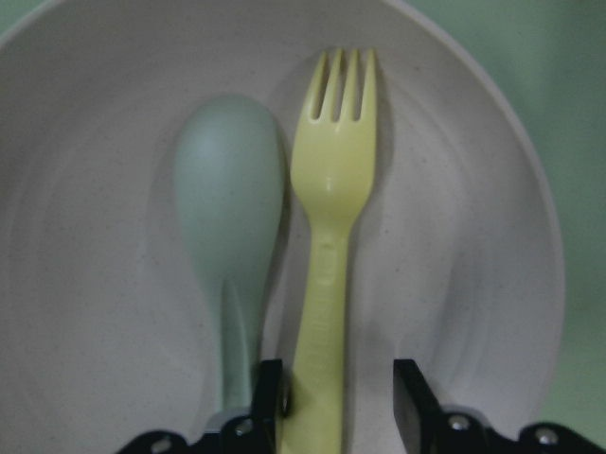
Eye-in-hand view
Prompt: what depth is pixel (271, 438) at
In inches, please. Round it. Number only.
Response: 5

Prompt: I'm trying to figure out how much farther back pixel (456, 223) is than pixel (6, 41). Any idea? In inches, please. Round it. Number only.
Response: 1

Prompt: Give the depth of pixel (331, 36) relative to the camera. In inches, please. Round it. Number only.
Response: 5

